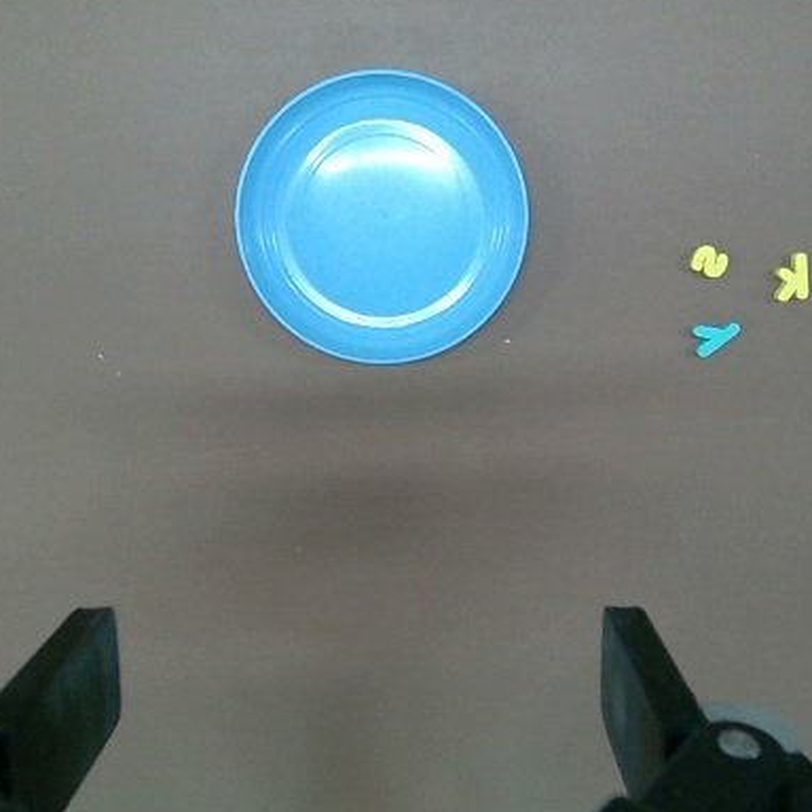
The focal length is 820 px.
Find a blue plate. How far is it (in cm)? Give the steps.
Pixel: (381, 212)
Edges: (279, 113), (485, 320)
Size in pixels = √((485 − 279)² + (320 − 113)²) = 292 px
True size ≈ 19.6 cm
Distance from the camera = focal length × true size / size in pixels = 820 × 19.6 / 292 = 55.0 cm
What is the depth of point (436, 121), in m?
0.554
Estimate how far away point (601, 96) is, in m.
0.566
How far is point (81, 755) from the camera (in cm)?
13.5
